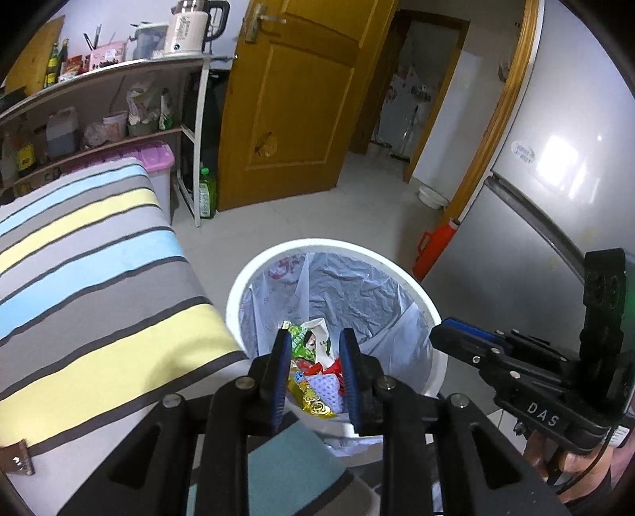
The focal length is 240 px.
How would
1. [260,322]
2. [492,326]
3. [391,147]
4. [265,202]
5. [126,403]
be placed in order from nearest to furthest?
[126,403], [260,322], [492,326], [265,202], [391,147]

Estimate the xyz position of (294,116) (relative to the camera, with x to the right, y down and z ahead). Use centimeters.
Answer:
(-9.3, -73.3, 97.4)

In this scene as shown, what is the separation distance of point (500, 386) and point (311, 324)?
318mm

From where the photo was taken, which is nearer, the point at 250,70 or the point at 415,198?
the point at 250,70

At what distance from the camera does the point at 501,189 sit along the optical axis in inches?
15.69

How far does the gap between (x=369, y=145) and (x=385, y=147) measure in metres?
0.322

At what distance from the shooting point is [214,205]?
1031 mm

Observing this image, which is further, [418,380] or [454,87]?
[454,87]

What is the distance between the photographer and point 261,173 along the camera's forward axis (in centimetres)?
110.0

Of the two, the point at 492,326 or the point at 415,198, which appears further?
the point at 415,198

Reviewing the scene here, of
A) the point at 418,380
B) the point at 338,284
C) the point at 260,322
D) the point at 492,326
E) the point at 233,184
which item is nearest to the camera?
the point at 418,380

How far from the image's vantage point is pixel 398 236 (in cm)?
137.3

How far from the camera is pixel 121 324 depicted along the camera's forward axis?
128 mm

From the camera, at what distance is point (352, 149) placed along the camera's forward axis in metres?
2.431

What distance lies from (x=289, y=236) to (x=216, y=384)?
100.2 centimetres

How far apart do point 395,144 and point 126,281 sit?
3.514 m

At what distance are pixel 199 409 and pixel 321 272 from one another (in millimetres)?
284

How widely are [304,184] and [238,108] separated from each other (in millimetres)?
636

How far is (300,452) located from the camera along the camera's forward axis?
0.109 meters

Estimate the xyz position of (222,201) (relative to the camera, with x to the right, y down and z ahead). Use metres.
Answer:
(-0.433, -0.334, 1.064)

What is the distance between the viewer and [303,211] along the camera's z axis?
4.213 feet

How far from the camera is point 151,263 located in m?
0.172

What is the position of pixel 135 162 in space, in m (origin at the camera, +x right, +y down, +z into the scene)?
(-0.296, -0.182, 0.293)
